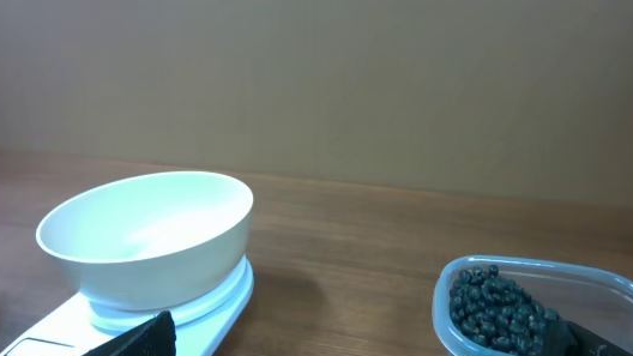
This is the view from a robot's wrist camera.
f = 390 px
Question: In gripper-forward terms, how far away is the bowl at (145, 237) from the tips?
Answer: 26.6 centimetres

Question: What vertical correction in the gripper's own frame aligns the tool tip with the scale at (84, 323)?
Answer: 15.6 centimetres down

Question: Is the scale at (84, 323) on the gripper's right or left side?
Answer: left

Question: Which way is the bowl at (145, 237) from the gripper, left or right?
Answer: left

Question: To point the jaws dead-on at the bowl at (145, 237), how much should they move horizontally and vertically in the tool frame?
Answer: 22.4 centimetres left, 13.1 centimetres down

